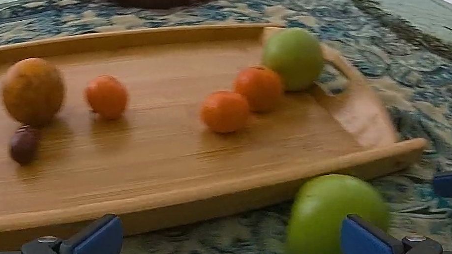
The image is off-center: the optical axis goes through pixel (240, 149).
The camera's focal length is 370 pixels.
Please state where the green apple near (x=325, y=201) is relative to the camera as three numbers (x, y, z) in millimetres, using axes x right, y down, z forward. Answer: (45, 36, 177)
